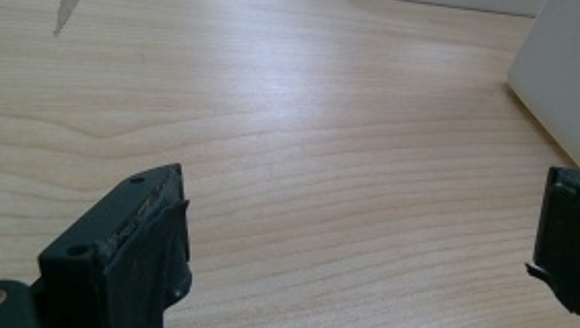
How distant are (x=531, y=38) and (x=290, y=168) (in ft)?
0.466

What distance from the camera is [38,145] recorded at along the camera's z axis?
5.78 inches

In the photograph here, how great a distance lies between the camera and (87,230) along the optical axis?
0.066 meters

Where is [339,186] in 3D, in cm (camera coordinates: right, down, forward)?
(1.8, 0.8, 15.8)

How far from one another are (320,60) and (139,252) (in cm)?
16.3

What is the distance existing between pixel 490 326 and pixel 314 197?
0.067 m

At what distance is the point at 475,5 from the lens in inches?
11.72

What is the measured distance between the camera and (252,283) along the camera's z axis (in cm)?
12.4

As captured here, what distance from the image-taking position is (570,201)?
82mm

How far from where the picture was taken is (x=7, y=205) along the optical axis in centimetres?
12.9

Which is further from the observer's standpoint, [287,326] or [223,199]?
[223,199]

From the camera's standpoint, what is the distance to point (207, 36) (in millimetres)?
213

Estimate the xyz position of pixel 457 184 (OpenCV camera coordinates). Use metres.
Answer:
(0.065, 0.008, 0.170)

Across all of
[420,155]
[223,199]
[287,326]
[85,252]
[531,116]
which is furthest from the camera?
[531,116]

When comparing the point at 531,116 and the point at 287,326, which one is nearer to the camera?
the point at 287,326

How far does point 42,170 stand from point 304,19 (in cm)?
15.4

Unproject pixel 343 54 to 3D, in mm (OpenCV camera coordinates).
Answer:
(27, -54, 225)

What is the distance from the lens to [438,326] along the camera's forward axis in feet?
0.406

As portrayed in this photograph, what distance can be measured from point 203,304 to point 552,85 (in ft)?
0.596

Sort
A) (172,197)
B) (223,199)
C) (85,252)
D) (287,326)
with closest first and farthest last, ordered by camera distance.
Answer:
(85,252) < (172,197) < (287,326) < (223,199)

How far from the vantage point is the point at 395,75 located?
220 mm

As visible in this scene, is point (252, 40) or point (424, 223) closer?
point (424, 223)

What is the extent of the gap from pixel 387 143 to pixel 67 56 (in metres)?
0.131
